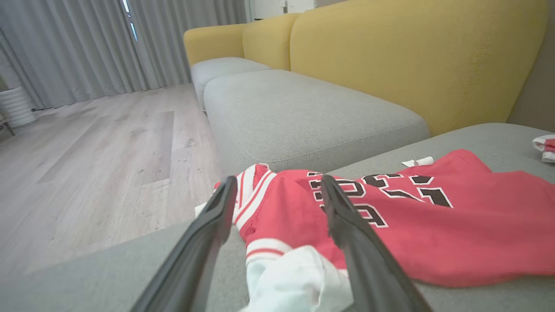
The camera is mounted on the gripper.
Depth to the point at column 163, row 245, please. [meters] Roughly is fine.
0.25 m.
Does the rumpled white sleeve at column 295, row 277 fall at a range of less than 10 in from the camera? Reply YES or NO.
YES.
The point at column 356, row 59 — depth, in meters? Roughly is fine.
0.87 m.
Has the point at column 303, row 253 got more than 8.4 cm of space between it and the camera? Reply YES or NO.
YES.
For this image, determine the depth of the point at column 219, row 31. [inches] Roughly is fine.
87 in.
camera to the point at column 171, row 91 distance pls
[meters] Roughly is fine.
2.70 m.
